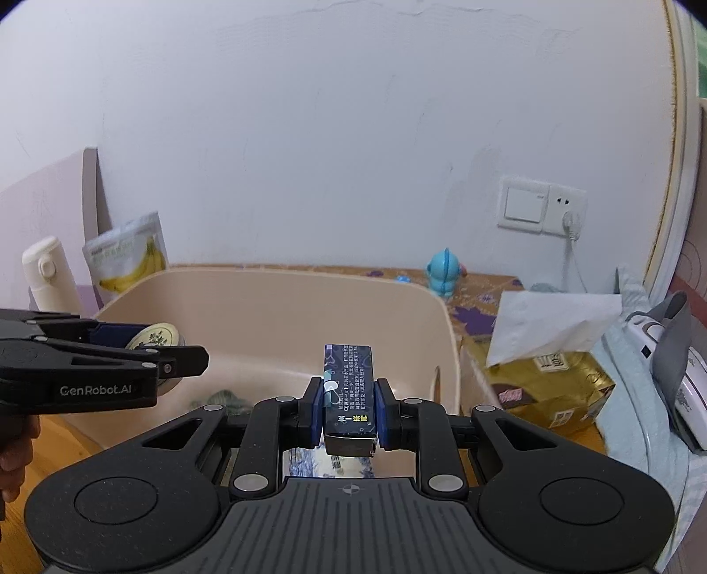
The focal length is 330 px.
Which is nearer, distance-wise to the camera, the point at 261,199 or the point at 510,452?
the point at 510,452

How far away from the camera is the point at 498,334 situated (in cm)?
23.6

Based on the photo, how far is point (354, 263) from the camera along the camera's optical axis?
57.8cm

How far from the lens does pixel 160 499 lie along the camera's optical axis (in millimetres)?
46

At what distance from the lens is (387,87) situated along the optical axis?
0.41 meters

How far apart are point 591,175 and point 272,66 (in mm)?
565

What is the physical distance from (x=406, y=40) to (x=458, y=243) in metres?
0.35

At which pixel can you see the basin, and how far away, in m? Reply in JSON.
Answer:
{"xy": [283, 305], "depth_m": 0.306}

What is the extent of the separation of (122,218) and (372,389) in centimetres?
70.9

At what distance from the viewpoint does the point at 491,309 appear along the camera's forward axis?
45.2cm

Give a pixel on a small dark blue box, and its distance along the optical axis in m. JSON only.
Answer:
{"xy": [349, 389], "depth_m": 0.122}

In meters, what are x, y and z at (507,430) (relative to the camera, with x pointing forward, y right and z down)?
(0.079, 0.043, 0.033)

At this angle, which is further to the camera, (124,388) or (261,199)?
(261,199)

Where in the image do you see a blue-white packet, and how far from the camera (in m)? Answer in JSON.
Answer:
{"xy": [327, 464], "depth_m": 0.230}

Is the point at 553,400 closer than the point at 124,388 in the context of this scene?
No

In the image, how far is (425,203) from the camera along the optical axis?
506 millimetres

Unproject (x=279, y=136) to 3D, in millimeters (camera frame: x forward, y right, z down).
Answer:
(468, -115, -279)

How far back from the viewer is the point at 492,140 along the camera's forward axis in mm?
434

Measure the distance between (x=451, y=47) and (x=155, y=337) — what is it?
0.53 metres

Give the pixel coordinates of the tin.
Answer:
[155, 338]

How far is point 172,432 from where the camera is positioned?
74mm

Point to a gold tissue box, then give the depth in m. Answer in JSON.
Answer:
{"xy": [548, 375], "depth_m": 0.239}
